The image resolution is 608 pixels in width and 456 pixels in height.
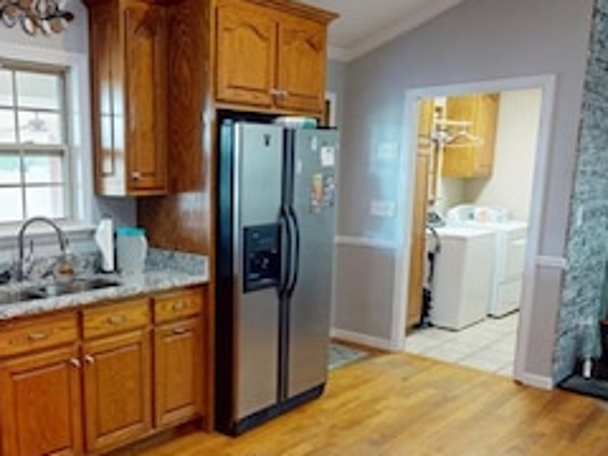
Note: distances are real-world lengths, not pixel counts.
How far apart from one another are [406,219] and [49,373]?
2968mm

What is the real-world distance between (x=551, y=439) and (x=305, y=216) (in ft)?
5.73

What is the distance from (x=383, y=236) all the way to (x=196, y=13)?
2374mm

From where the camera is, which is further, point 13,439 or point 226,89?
point 226,89

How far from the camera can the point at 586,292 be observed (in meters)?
4.50

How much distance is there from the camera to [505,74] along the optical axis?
425cm

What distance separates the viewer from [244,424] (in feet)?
10.6

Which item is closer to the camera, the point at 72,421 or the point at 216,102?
the point at 72,421

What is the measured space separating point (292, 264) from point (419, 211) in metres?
2.02

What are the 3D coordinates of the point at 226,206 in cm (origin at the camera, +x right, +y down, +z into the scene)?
(-41, -10, 307)

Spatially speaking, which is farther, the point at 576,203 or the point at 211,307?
the point at 576,203

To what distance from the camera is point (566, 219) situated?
13.4ft

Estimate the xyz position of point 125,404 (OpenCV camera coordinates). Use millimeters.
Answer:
(-868, 850, 2784)

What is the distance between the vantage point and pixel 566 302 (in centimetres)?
419

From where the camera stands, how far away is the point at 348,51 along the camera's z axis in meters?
4.87

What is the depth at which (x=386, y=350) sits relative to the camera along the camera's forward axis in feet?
15.9

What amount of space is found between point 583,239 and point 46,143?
131 inches

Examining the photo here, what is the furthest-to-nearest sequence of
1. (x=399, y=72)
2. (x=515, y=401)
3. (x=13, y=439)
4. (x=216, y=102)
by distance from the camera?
(x=399, y=72)
(x=515, y=401)
(x=216, y=102)
(x=13, y=439)

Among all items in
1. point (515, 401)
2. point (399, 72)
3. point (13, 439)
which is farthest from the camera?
point (399, 72)

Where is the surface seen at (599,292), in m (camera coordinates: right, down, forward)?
(2.01, 0.49, 4.76)

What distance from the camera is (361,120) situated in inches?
193

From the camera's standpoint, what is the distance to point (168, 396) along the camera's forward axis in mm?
3002

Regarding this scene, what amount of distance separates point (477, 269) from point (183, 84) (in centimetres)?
354
